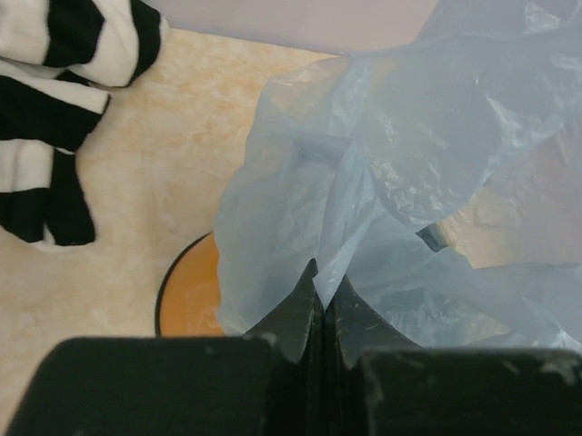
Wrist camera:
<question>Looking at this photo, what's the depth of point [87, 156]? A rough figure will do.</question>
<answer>49cm</answer>
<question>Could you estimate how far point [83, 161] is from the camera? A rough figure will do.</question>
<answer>49cm</answer>
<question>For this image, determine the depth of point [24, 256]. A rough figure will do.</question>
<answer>44cm</answer>
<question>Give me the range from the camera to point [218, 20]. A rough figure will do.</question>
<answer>60cm</answer>
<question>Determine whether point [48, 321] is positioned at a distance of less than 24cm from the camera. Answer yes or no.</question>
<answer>no</answer>
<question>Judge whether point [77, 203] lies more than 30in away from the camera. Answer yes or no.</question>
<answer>no</answer>
